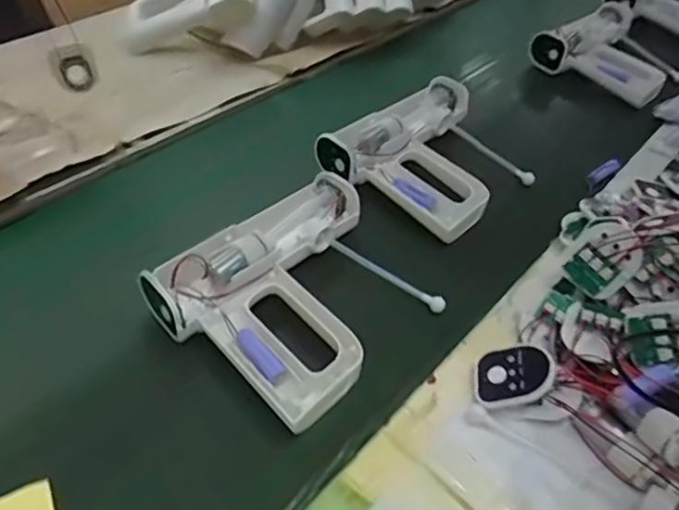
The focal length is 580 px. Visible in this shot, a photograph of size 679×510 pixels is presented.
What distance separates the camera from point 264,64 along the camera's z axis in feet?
2.73

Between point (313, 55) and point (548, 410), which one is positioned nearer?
point (548, 410)

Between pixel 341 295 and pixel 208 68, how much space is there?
0.44 meters

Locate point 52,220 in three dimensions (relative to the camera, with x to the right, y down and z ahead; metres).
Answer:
(-0.366, -0.044, 0.743)

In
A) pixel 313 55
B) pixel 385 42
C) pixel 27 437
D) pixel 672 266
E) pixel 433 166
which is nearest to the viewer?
pixel 672 266

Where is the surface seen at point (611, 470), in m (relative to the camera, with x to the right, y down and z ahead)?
(0.186, 0.147, 0.384)

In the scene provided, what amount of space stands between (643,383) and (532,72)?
0.63 meters

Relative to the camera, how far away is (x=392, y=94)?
99.1 cm

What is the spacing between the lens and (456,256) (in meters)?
0.57

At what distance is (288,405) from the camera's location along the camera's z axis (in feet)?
1.31

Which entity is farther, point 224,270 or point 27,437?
point 27,437

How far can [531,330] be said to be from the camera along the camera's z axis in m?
0.46

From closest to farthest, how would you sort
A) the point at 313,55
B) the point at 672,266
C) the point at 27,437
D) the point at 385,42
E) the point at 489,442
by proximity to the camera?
the point at 489,442 < the point at 672,266 < the point at 27,437 < the point at 313,55 < the point at 385,42

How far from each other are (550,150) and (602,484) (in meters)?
0.62

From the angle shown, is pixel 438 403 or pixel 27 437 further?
pixel 27 437

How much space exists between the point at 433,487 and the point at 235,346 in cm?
17.4

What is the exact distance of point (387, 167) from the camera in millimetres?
624

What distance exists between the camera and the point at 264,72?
801 millimetres

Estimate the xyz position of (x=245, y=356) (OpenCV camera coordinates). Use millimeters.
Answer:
(-71, 76, 429)

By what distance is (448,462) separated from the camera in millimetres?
381

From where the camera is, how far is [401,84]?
98.2 cm

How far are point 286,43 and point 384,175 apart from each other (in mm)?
350

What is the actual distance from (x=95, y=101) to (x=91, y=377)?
0.35 m
